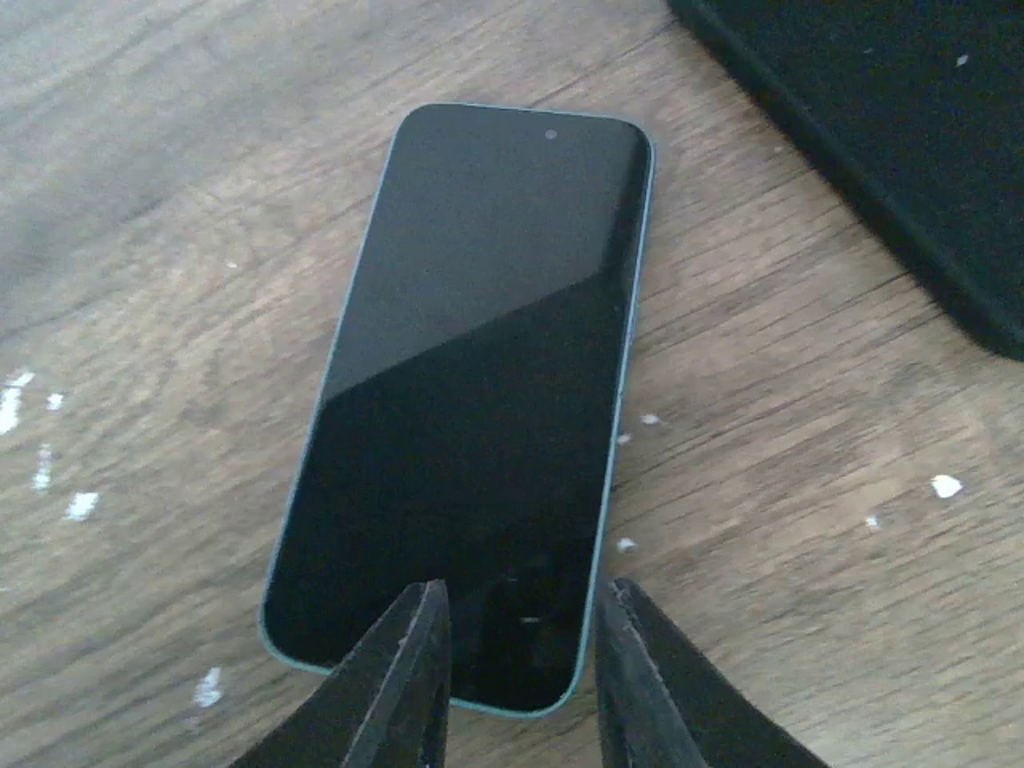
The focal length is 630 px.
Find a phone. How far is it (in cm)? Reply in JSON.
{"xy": [456, 463], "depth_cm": 14.9}
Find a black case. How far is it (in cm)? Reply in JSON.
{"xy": [908, 124], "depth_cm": 15.6}
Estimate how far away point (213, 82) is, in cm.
21.6
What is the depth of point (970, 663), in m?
0.124
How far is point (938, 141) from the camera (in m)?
0.153
